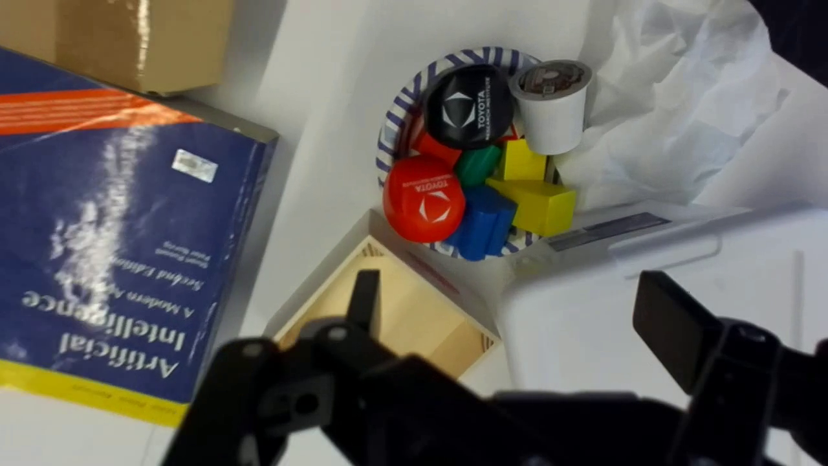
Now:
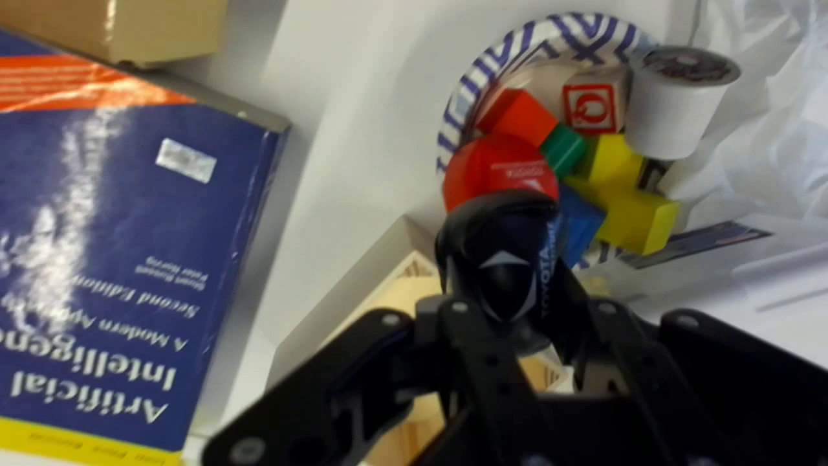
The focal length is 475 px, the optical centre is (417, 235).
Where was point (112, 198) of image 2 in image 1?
[139, 195]
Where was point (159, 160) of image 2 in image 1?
[174, 166]
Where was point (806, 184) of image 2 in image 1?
[695, 174]
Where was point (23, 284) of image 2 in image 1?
[72, 262]
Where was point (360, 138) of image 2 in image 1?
[332, 148]
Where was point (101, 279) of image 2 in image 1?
[129, 259]
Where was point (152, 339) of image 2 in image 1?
[167, 308]
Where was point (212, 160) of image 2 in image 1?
[214, 165]
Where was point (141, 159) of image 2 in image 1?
[161, 165]
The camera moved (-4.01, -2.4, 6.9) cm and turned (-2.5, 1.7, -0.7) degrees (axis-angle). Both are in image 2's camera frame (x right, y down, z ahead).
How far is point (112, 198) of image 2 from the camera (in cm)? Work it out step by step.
In image 1: (139, 195)
Lens distortion: small
Without the rotation = (139, 195) rotated by (2.5, -1.7, 0.7) degrees = (119, 170)
Shift in y = 170 − 198 = -28 px
Pixels from centre = 170 − 235 = -65 px
Depth = (focal length × move down − pixels from centre × move ahead) ÷ shift = (475 × (-2.4) − (-65) × 6.9) ÷ (-28) = (-1140 − (-448.5)) ÷ (-28) = -691.5 ÷ (-28) = 24.7 cm
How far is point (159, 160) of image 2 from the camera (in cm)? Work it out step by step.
In image 1: (174, 166)
Lens distortion: small
Without the rotation = (174, 166) rotated by (2.5, -1.7, 0.7) degrees = (155, 140)
Shift in y = 140 − 160 = -20 px
Pixels from centre = 140 − 235 = -95 px
Depth = (focal length × move down − pixels from centre × move ahead) ÷ shift = (475 × (-2.4) − (-95) × 6.9) ÷ (-20) = (-1140 − (-655.5)) ÷ (-20) = -484.5 ÷ (-20) = 24.2 cm
